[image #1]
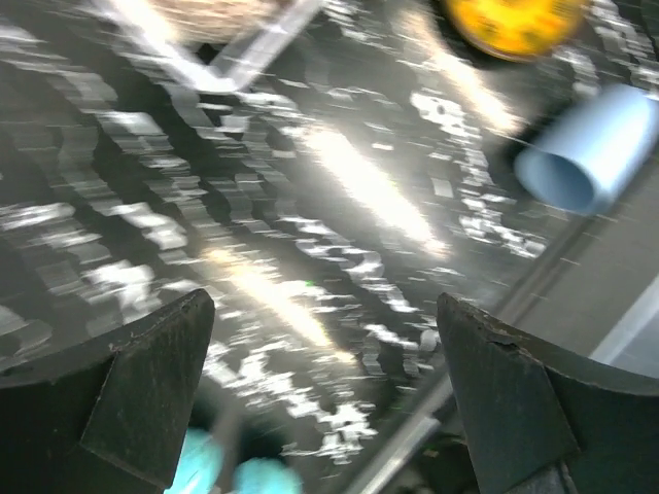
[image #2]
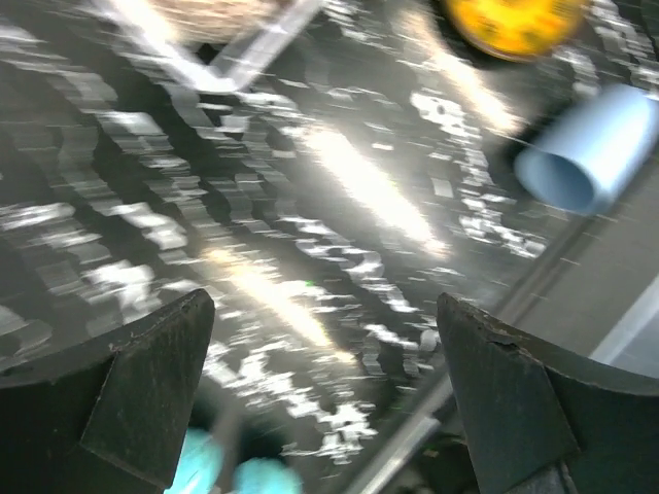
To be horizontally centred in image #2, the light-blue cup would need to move left.
